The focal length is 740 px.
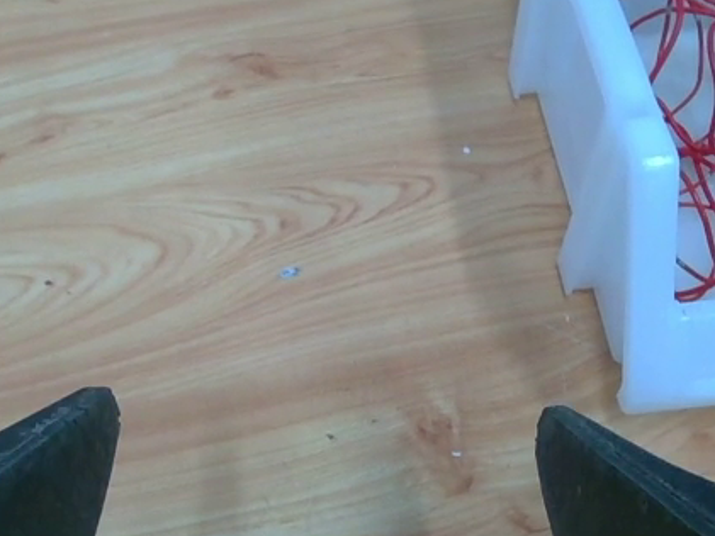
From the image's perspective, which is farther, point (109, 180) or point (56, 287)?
point (109, 180)

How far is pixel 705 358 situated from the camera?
7.38 inches

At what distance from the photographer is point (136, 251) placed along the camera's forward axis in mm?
264

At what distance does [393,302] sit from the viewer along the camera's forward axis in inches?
9.70

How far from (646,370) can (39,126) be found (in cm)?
25.0

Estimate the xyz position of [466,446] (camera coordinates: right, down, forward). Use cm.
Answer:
(3.2, 5.4, 21.7)

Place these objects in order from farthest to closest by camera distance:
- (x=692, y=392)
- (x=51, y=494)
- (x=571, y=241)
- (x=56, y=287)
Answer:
(x=56, y=287) > (x=571, y=241) > (x=692, y=392) > (x=51, y=494)

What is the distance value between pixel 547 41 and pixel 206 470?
0.18 metres

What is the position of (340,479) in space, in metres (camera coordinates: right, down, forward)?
(-0.005, 0.063, 0.213)

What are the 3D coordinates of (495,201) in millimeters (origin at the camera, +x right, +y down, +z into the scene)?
(49, -24, 268)

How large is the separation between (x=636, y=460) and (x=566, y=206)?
166 millimetres

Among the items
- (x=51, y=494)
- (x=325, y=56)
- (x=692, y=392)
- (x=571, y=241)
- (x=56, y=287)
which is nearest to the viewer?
(x=51, y=494)

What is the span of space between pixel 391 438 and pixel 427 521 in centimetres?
2.7

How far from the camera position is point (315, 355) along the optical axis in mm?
237

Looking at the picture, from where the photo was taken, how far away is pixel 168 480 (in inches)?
8.46

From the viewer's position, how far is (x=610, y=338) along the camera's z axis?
0.736 ft

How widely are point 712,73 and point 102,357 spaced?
24.1 cm

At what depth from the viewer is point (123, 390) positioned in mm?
233

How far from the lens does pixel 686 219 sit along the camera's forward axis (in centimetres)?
25.2

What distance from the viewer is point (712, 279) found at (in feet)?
0.79

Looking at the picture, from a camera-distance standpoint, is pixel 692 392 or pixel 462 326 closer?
pixel 692 392

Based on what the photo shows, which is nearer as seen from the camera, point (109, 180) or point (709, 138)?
point (709, 138)

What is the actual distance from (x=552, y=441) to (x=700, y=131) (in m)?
0.18
